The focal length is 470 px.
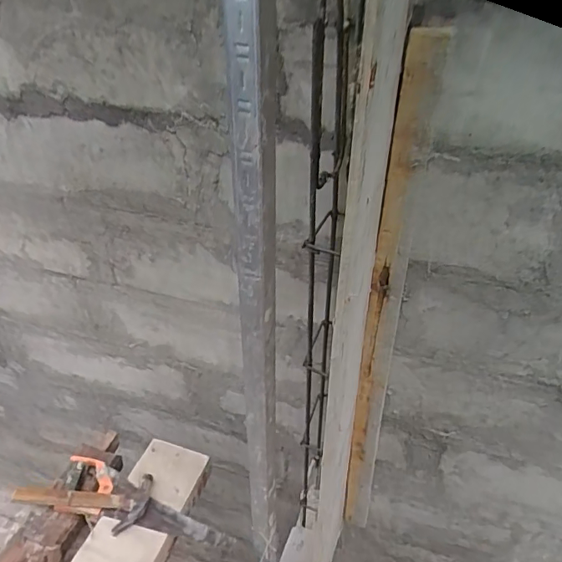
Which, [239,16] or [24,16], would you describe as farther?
[24,16]

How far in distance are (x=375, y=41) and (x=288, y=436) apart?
101.1cm

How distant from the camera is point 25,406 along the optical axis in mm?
1586

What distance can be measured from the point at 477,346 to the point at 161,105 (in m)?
0.70

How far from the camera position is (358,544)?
1369mm

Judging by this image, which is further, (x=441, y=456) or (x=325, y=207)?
(x=441, y=456)

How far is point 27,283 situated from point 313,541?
0.95m

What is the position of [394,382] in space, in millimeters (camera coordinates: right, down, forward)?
(236, 212, 982)

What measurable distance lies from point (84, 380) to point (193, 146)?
0.87 m

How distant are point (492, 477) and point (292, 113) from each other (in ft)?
2.85

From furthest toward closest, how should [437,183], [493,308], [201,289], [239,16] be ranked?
[201,289] > [493,308] > [437,183] > [239,16]

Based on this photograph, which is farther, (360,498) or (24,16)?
(360,498)

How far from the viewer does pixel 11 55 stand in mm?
833

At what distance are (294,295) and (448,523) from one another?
737mm

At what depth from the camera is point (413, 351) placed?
0.92m

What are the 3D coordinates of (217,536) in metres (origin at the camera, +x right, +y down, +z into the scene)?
(-0.127, 0.512, 0.946)

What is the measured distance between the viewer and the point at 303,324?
38.55 inches

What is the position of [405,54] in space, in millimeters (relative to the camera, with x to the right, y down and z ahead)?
(161, -294, 612)

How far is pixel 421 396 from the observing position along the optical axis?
97.9cm

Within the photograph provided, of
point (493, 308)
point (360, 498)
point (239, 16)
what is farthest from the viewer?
point (360, 498)

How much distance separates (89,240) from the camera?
1.04 m

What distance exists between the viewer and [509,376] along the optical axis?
0.87 metres

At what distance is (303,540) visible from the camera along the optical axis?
1.10 meters
